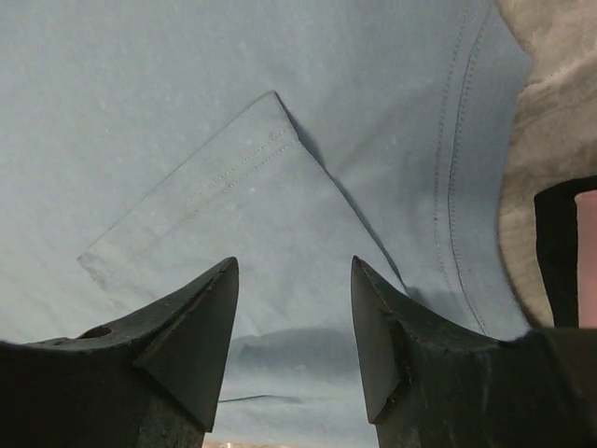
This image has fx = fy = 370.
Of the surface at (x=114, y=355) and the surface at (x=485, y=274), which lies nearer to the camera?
the surface at (x=114, y=355)

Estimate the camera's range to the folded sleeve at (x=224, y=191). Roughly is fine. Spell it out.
twenty-one centimetres

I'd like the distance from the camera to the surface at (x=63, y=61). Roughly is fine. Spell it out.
twenty centimetres

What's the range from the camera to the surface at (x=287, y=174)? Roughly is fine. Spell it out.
nineteen centimetres

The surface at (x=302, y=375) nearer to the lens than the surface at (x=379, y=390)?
no

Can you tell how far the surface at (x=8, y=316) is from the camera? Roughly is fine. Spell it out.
thirty-two centimetres

